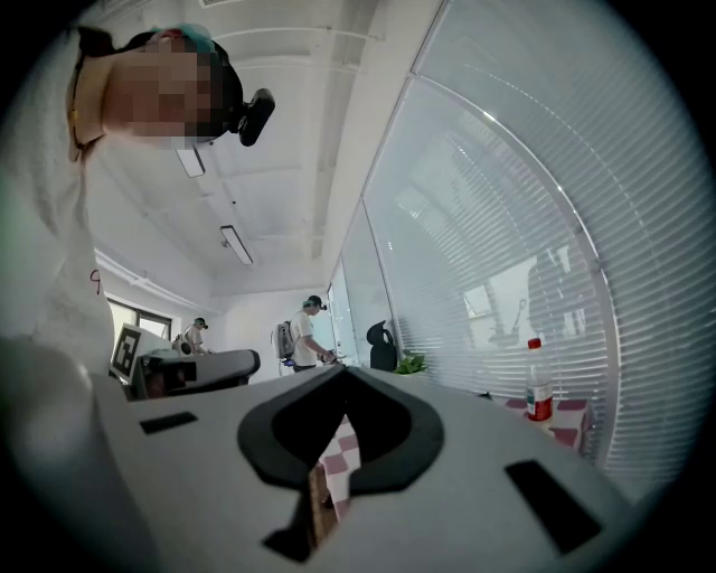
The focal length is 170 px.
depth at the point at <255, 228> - 3.14 m.
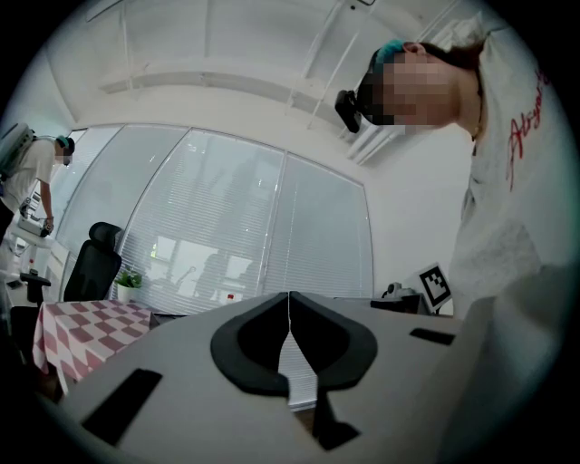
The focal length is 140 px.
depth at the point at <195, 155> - 1.05 m.
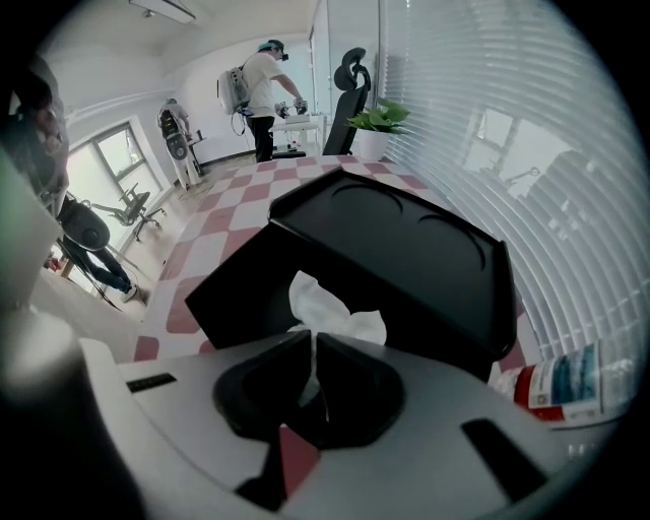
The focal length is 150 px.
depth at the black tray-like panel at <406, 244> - 0.13 m.
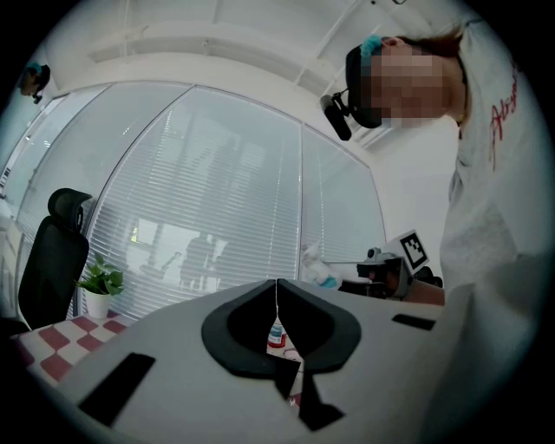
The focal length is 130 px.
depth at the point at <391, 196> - 1.32 m.
